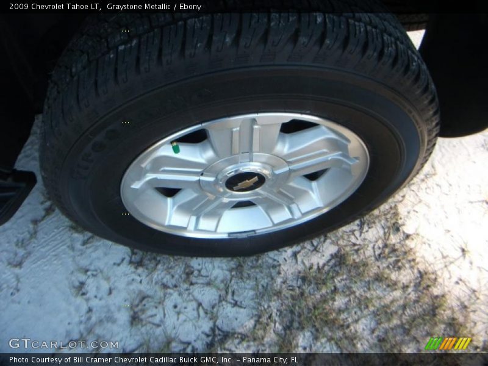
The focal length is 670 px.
In this image, the depth of the wheel center cap at pixel (x=245, y=182) is roughly 1.4m.
Based on the photo, the length of the tire at pixel (x=223, y=83) is estimated at 0.7m.
The real-world length of the rim lip comes to approximately 0.5m.
